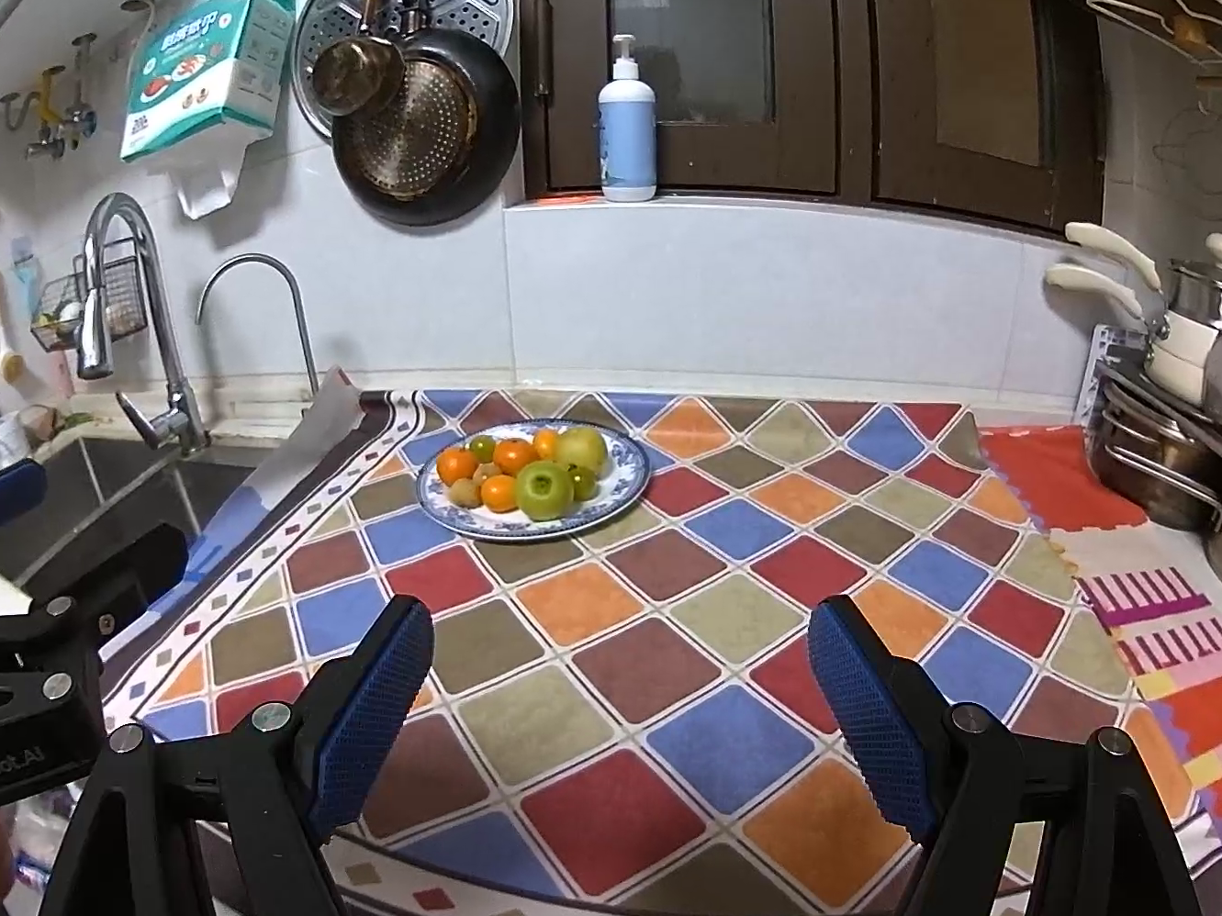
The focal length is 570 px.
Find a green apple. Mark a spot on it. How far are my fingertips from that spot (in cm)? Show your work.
Where the fingertips would meet: pixel (625, 598), depth ≈ 12.9 cm
Green apple: pixel (543, 488), depth ≈ 45.0 cm
Ahead = object depth - fingertip depth = 45.0 - 12.9 = 32.1 cm
Right of the fingertips ≈ -6.2 cm
Down from the fingertips ≈ 0.0 cm
Total distance = √(ahead² + right² + down²) = √(32.1² + (-6.2)² + 0.0²) = 32.7 cm
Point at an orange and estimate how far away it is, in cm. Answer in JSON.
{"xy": [498, 492], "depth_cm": 47.3}
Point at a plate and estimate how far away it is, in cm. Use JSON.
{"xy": [620, 488], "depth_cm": 49.7}
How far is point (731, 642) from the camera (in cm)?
34.3
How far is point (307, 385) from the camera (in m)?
0.685
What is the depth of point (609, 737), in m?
0.280
